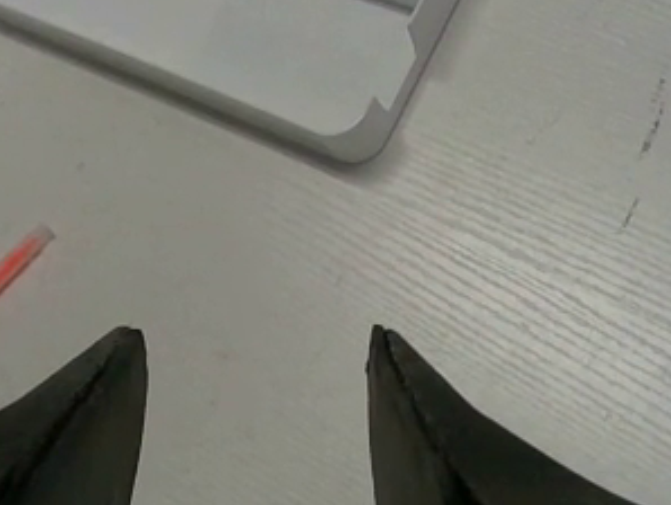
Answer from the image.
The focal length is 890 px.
How far is it from pixel (221, 183) over to pixel (197, 127) (cm)? 3.4 centimetres
Pixel (113, 7) from pixel (451, 86), distance (cm)? 18.8 centimetres
Quick one: depth of pixel (41, 161) (cm)? 45.1 centimetres
Find the distance between pixel (197, 127) and the camera. Answer in cm. 42.9 centimetres
How far back from the lens is pixel (379, 303) (cm)? 38.2 centimetres
If you measured straight from pixel (41, 161) to pixel (235, 350) with a ruler, what would you get (cm)? 15.2 centimetres
